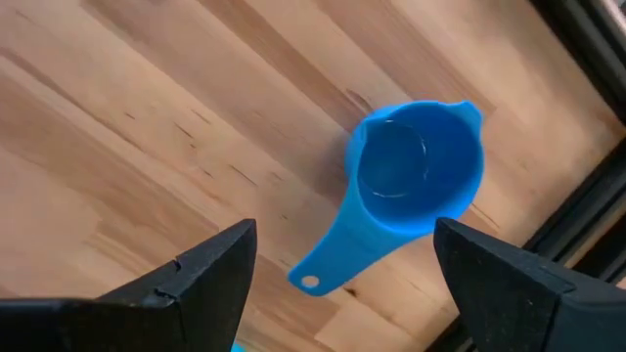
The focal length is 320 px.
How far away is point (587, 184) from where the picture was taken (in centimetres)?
24.5

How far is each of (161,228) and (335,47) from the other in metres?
0.160

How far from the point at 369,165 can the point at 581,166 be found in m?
0.173

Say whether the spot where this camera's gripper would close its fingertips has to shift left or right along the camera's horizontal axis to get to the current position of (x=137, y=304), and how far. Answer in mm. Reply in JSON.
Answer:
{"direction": "left", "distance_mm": 38}

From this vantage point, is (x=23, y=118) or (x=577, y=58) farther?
(x=577, y=58)

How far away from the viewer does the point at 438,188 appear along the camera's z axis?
0.668 ft

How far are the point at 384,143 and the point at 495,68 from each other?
0.299 feet

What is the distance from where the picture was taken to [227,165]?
0.203 metres

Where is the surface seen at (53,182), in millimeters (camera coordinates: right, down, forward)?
(-159, 3, 189)

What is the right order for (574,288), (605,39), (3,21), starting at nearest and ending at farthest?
(574,288) < (3,21) < (605,39)

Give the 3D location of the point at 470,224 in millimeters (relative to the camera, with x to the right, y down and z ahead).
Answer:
(117, 36, 242)

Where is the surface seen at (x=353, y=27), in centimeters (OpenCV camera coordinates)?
(2.2, -9.1, 19.4)

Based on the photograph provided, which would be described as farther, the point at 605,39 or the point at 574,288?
the point at 605,39

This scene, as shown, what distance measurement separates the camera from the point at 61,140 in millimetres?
184

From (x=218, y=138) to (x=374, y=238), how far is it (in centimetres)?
11.2

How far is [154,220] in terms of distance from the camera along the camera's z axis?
204mm

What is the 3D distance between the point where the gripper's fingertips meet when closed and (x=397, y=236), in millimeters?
80

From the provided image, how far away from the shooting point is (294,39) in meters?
0.191

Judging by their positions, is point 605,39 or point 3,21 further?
point 605,39

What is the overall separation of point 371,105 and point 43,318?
19.5cm

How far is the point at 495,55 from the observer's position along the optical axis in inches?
8.34

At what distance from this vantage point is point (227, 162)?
0.663ft

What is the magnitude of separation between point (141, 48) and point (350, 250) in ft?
0.545

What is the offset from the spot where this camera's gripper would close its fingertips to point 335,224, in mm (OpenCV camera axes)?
(-1, 8, 68)

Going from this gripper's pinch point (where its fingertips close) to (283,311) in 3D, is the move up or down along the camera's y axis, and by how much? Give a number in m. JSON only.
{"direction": "down", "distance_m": 0.081}

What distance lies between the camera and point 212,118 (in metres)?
0.194

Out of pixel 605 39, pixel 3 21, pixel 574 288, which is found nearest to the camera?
pixel 574 288
